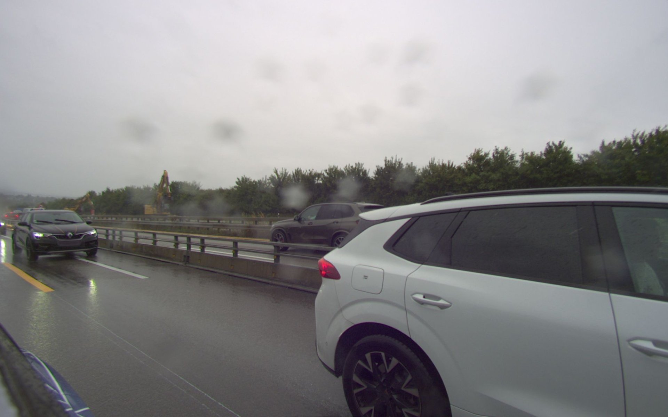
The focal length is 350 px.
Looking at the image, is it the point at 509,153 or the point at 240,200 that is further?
the point at 240,200

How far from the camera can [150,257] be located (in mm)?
10914

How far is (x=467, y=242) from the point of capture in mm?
2191

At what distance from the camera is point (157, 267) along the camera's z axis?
410 inches

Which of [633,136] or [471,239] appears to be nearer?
[471,239]

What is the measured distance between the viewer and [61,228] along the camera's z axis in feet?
37.0

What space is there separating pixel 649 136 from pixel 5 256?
4189cm

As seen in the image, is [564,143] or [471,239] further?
[564,143]

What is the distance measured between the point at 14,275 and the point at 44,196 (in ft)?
215

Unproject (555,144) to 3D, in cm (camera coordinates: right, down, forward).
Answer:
(2158, -583, 3304)

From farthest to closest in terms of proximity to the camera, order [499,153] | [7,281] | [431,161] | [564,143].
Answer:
[431,161] > [499,153] > [564,143] > [7,281]

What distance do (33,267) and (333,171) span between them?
43.9 meters

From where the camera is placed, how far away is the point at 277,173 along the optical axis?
194 ft

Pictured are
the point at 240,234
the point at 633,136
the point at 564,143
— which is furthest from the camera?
the point at 564,143

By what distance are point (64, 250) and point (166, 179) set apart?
159 ft

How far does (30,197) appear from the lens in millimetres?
58498

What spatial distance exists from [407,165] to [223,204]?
3630 centimetres

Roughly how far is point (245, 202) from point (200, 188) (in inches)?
778

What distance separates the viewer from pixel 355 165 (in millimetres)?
47807

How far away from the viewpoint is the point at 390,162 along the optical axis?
4535 cm

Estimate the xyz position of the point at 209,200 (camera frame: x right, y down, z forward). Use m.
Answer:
(-24.04, -1.34, 69.98)

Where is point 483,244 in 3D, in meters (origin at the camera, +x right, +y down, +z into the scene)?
(0.98, 0.23, 2.21)

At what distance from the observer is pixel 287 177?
56067 millimetres
